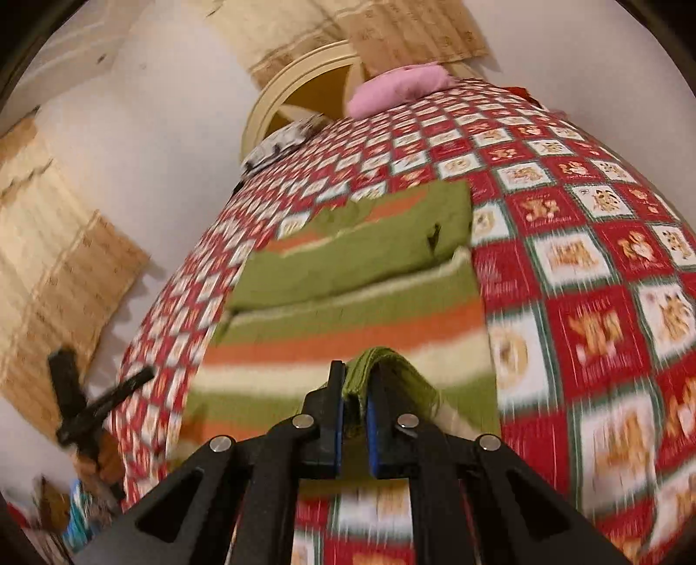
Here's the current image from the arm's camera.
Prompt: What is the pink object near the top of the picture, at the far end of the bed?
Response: A pillow

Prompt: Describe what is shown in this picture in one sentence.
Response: A black gripper pinches part of a green, orange and cream striped garment lying on a bed with a red and white patterned cover, while another dark gripper-like device is held at the left.

Prompt: Compute the depth of the sweater at pixel (348, 296) in camera coordinates. Give it in inches. Roughly is fine. Digits only.
Response: 13

Prompt: does the point at (205, 225) sit further than 50 inches away from the lens
(yes/no)
Response: yes

Prompt: What distance separates the point at (192, 112) from the camera in inches? Roughly is fine. Digits only.
Response: 61

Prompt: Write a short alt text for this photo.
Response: Gripper holding a striped garment on a bed

